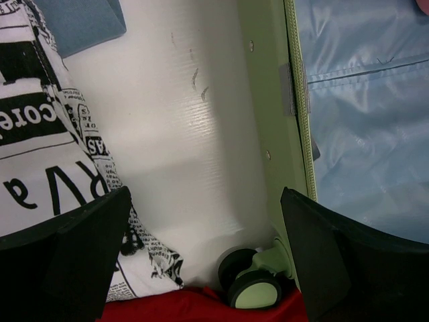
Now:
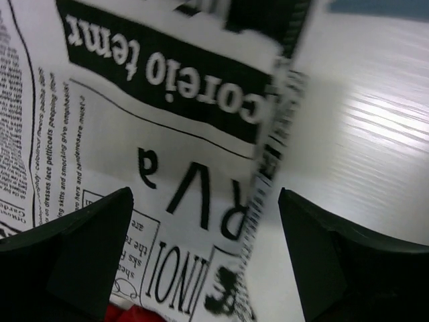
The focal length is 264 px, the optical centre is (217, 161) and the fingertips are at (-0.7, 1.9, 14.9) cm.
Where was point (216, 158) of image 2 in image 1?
[56, 155]
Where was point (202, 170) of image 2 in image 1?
[55, 170]
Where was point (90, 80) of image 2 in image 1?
out of view
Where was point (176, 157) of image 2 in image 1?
[34, 173]
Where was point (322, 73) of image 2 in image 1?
[89, 86]
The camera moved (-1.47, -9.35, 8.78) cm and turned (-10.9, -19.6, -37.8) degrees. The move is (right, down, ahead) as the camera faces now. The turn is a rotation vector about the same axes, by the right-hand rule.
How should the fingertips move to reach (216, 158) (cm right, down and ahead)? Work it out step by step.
In image 1: (56, 155)
Lens distortion: small
Corrected for the turn = (56, 155) rotated by (10.9, 19.6, 37.8) degrees = (200, 47)
Disparity in y = 47 - 158 = -111 px
Pixels from centre = 47 - 161 = -114 px
Depth = (focal length * move down - pixels from centre * move ahead) / disparity = (264 * (-9.35) - (-114) * 8.78) / (-111) = (-2468.4 - (-1000.92)) / (-111) = -1467.48 / (-111) = 13.2 cm
Right of the camera = (x - centre x) * depth / focal length = (216 - 217) * 13.2 / 264 = 0.0 cm
Down from the camera = (y - centre y) * depth / focal length = (158 - 161) * 13.2 / 264 = -0.1 cm
Offset = (right, down, depth) - fingertips = (0.0, -0.1, 13.2) - (-0.7, 1.9, 14.9) = (0.7, -2.0, -1.7) cm
If I closed now, would that point be between the fingertips? no
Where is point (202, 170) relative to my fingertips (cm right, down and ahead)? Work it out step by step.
In image 1: (55, 170)
Lens distortion: small
Corrected for the turn = (55, 170) rotated by (10.9, 19.6, 37.8) degrees = (192, 58)
Disparity in y = 58 - 170 = -112 px
Pixels from centre = 58 - 161 = -103 px
Depth = (focal length * move down - pixels from centre * move ahead) / disparity = (264 * (-9.35) - (-103) * 8.78) / (-112) = (-2468.4 - (-904.34)) / (-112) = -1564.06 / (-112) = 14.0 cm
Right of the camera = (x - centre x) * depth / focal length = (202 - 217) * 14.0 / 264 = -0.8 cm
Down from the camera = (y - centre y) * depth / focal length = (170 - 161) * 14.0 / 264 = 0.5 cm
Offset = (right, down, depth) - fingertips = (-0.8, 0.5, 14.0) - (-0.7, 1.9, 14.9) = (-0.1, -1.4, -0.9) cm
If I closed now, would that point be between the fingertips? maybe
